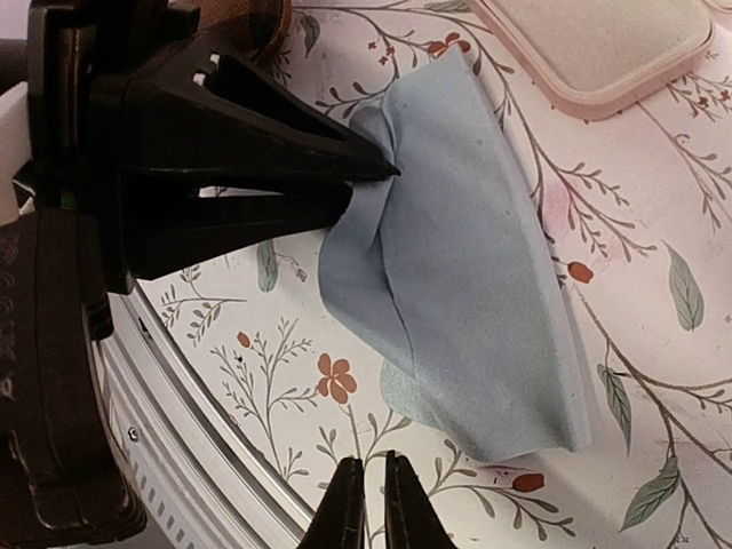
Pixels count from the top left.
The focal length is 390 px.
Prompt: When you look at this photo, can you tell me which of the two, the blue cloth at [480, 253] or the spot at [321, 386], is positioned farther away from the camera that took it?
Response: spot at [321, 386]

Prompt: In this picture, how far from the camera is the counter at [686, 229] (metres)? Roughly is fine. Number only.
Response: 0.09

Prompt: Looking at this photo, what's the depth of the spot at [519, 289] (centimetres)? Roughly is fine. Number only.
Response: 11

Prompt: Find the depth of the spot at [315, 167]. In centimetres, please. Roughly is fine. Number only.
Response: 11

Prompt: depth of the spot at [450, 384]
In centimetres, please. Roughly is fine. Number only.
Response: 11

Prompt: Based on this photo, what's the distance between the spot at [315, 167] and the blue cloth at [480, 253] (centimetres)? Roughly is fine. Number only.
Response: 6

